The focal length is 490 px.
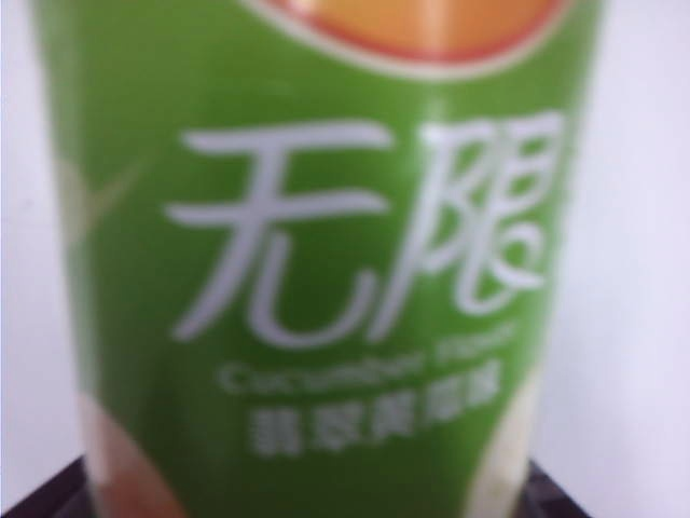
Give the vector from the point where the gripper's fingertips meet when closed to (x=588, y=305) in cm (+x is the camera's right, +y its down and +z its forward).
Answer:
(6.4, -2.7, 1.9)

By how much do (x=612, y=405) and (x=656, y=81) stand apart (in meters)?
0.075

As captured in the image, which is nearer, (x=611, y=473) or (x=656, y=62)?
(x=656, y=62)

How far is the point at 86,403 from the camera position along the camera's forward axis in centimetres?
12.1

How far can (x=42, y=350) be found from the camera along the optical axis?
0.117 metres

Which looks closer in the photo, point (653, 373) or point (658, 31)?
point (658, 31)

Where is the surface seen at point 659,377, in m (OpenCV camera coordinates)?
(0.074, 0.028, 0.119)

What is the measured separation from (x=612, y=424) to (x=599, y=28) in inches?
3.61

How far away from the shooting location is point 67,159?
10.5 cm

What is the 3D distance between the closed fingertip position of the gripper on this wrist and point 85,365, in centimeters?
6.1

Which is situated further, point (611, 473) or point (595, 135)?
point (611, 473)

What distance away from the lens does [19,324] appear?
4.56 inches

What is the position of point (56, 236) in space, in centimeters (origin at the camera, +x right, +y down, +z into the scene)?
(-6.6, -0.5, 11.0)

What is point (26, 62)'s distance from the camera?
100 mm

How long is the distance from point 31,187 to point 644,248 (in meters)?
0.136

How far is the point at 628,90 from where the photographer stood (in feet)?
0.334

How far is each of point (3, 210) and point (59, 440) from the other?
0.059m

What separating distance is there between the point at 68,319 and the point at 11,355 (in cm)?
1.8

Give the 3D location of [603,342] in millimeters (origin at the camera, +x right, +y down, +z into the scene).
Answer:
(59, 19, 117)

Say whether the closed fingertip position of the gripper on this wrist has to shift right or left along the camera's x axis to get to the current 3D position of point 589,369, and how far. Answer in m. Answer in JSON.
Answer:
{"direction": "right", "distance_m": 0.066}

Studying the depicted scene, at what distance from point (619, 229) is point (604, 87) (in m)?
0.031

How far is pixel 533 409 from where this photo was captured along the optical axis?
121 millimetres

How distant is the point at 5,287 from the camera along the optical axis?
0.371ft

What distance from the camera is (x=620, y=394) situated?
0.120 meters
